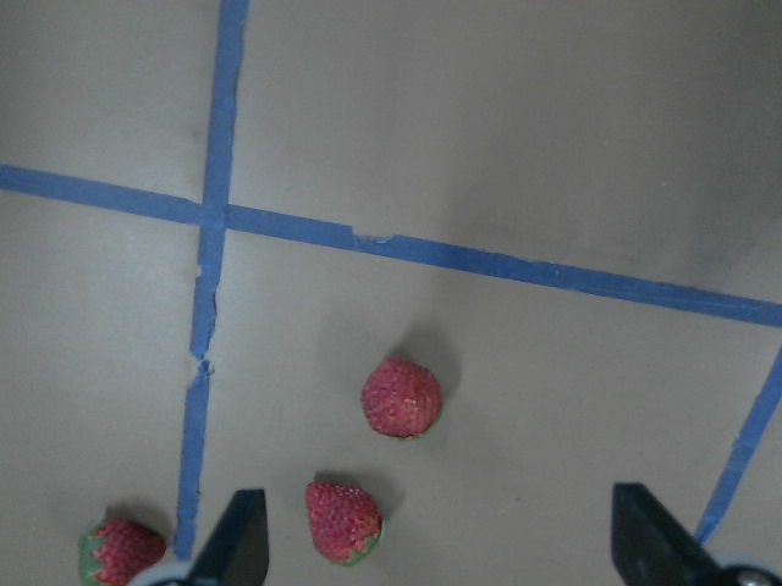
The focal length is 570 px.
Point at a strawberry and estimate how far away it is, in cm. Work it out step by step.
Position in the image: (346, 521)
Opposite edges: (309, 523), (381, 523)
Span in the image = 381 - 309 = 72 px
Real span ≈ 3.1 cm
Depth = focal length * real span / span in the image = 570 * 3.1 / 72 = 24.5 cm
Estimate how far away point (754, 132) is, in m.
0.207
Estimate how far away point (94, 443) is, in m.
0.254
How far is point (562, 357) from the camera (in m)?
0.238
